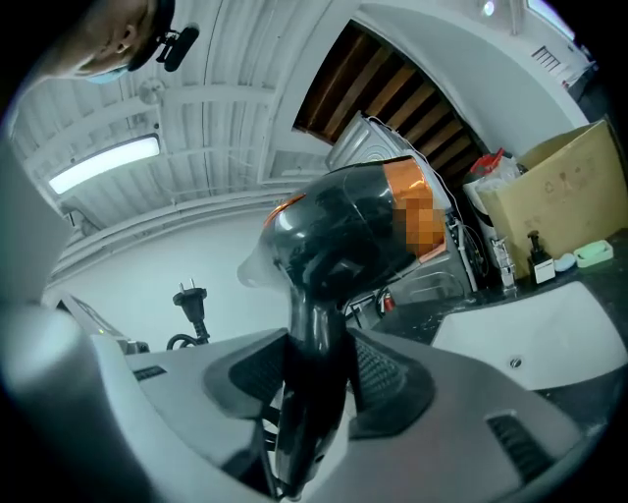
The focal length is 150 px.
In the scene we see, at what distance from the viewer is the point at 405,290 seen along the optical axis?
86.6 centimetres

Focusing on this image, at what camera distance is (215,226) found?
1.918 meters

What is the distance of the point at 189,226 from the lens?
1734 mm

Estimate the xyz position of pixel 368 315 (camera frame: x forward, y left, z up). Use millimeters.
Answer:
(2197, -822, -962)

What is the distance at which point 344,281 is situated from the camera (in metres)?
0.089

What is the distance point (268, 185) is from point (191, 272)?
1.588 meters

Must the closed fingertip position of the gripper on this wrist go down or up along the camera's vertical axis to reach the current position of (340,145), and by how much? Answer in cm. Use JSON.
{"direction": "up", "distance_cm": 84.5}

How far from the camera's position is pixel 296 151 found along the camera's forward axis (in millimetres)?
1608

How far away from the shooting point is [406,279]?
2.773 feet

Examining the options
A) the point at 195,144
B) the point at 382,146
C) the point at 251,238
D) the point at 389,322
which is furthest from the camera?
the point at 251,238

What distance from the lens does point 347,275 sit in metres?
0.088

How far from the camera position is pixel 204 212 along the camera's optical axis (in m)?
1.697

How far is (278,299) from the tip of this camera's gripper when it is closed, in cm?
205.5

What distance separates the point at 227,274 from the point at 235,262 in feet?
0.661

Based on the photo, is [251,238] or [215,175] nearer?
[215,175]

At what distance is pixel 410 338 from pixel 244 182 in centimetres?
245.9

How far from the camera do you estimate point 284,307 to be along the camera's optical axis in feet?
6.582

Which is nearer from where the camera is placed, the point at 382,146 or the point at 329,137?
the point at 382,146

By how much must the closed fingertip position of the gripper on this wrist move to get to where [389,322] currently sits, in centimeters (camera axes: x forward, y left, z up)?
(43.4, -30.1, -22.1)

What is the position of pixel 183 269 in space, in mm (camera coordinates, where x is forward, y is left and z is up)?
(1528, 1716, -185)

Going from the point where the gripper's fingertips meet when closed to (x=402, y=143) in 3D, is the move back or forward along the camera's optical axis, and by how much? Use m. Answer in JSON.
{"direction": "forward", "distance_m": 0.722}

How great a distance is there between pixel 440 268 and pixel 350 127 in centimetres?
104.6

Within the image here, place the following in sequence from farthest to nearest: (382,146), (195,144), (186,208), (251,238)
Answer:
(251,238), (186,208), (195,144), (382,146)

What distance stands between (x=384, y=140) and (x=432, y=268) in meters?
0.780

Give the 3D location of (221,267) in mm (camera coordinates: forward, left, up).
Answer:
(1788, 1275, -167)

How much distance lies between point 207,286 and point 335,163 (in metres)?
1.974
